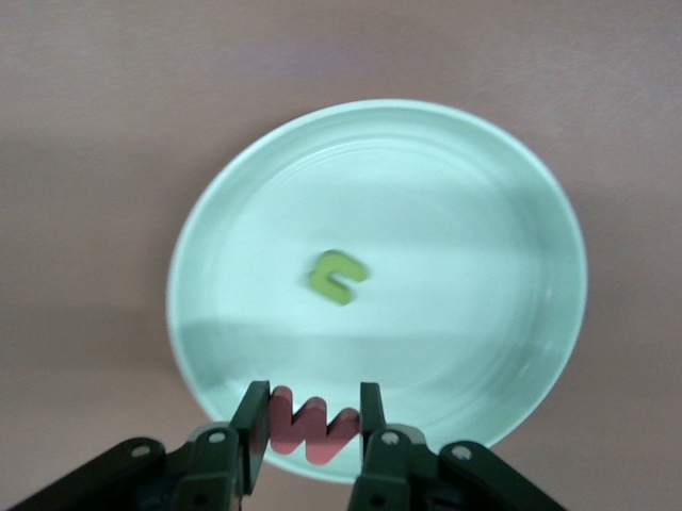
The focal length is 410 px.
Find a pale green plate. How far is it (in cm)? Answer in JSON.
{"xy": [451, 229], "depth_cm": 20.8}
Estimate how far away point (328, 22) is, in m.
0.180
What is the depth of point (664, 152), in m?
0.207
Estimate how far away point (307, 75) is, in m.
0.185
